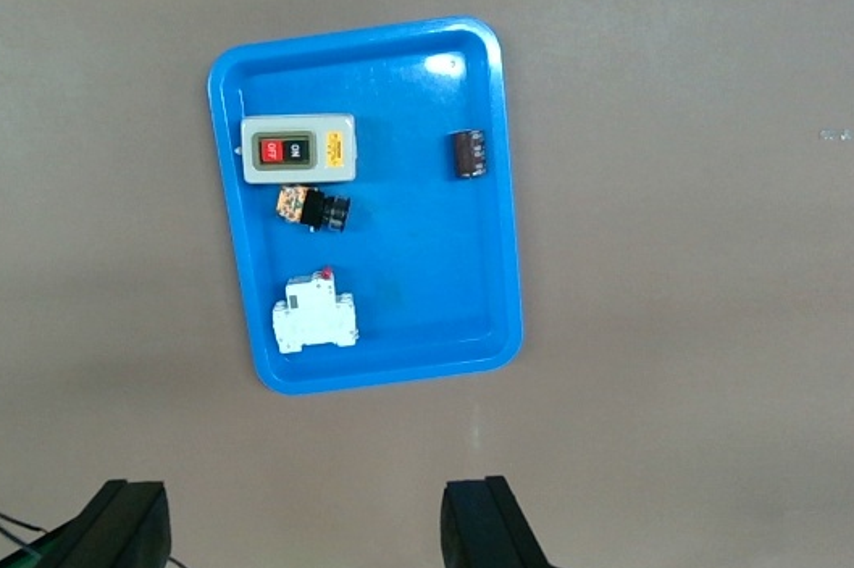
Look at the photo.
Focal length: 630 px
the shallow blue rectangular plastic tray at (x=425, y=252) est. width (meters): 0.264
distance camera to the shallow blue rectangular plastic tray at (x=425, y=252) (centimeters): 62.0
